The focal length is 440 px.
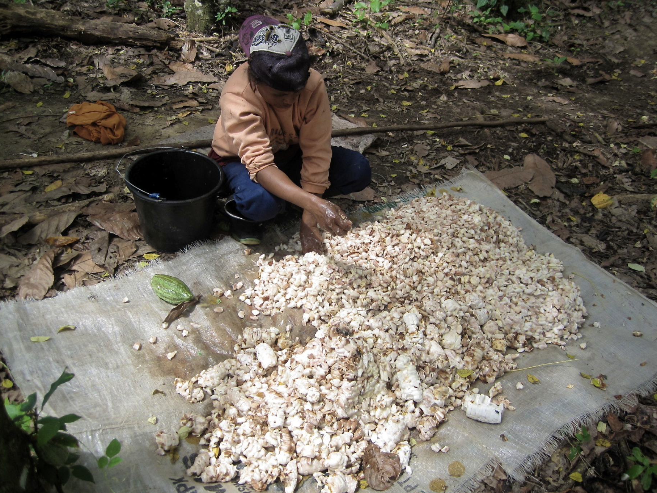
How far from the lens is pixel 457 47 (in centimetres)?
516

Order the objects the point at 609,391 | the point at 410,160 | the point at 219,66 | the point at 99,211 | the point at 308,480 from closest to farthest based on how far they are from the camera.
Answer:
the point at 308,480 → the point at 609,391 → the point at 99,211 → the point at 410,160 → the point at 219,66

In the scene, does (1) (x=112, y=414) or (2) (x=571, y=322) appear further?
(2) (x=571, y=322)

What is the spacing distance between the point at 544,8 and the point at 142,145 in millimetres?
5578

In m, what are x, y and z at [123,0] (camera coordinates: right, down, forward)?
(-2.14, -2.56, 4.61)

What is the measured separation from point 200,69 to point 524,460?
4.13 metres

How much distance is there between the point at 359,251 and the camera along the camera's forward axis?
7.80 ft

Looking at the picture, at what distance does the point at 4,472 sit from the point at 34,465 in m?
0.15

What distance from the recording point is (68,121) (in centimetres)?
317

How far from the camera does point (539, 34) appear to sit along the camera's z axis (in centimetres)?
553

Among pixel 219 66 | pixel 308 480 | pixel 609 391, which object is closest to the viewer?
pixel 308 480

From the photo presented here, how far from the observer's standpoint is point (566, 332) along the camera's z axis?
7.13 ft

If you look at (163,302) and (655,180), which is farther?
(655,180)

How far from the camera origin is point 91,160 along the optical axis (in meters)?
2.90

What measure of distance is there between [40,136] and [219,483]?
111 inches

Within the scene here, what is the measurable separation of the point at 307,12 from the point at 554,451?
195 inches

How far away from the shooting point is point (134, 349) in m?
1.86

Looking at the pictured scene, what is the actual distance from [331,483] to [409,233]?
1.36m

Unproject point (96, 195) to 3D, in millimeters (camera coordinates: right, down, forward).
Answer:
(-1418, -313, 2701)

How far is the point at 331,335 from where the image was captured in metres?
1.85

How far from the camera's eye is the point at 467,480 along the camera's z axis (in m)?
1.61

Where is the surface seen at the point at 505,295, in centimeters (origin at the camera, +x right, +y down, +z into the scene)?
(90, 25, 225)

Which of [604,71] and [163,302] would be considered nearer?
[163,302]
